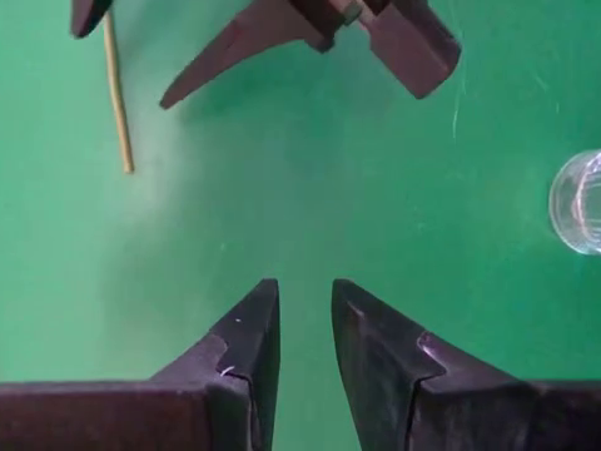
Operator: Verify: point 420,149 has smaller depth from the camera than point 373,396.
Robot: no
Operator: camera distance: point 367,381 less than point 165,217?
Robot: yes
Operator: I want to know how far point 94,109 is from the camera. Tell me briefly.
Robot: 8.0 in from the camera.
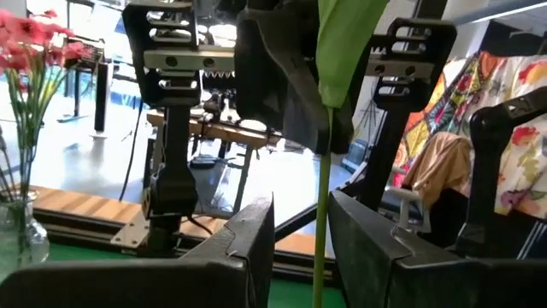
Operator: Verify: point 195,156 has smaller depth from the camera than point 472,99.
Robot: no
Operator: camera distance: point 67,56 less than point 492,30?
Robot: yes
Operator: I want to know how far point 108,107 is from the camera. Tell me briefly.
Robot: 139.7 in from the camera.
